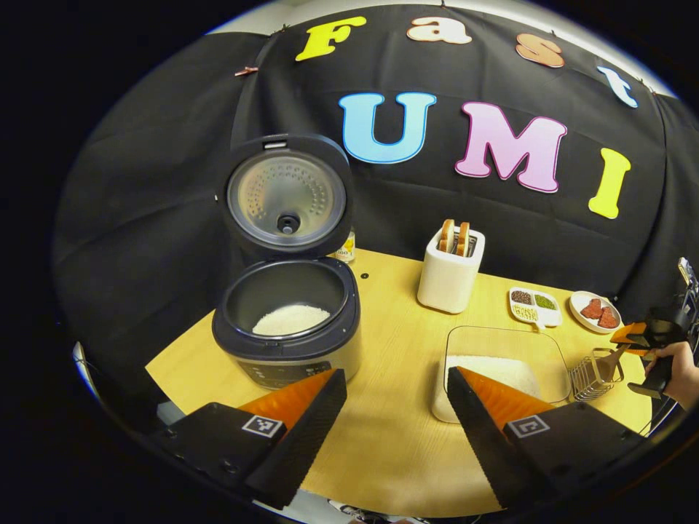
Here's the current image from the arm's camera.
Q1. Verify: the surface at 334,294 has smaller depth from the camera than the surface at 350,365. Yes or no?
A1. no

Q2. Need to know the nearer one: the surface at 534,252 or the surface at 530,153. Reply in plain English.
A2. Comparing the surface at 534,252 and the surface at 530,153, the smaller distance from the camera belongs to the surface at 530,153.

Q3. From the camera's point of view, is the surface at 316,167 or the surface at 242,286 farther away? Reply in plain English.
A3. Of the pair the surface at 242,286 and the surface at 316,167, the one farther out is the surface at 242,286.

Q4. How far are the surface at 534,252 and the surface at 350,365 from each other? Reply in plain English.
A4. Taking depth into account, the surface at 534,252 and the surface at 350,365 are 68.4 centimeters apart.

Q5. Please verify whether the lens is less than 20 centimeters from the surface at 279,236. Yes or no?
A5. no

Q6. Now find how far the surface at 334,294 is from the surface at 242,286. Reply in plain English.
A6. Straight-line distance, the surface at 242,286 to the surface at 334,294: 16.8 centimeters.

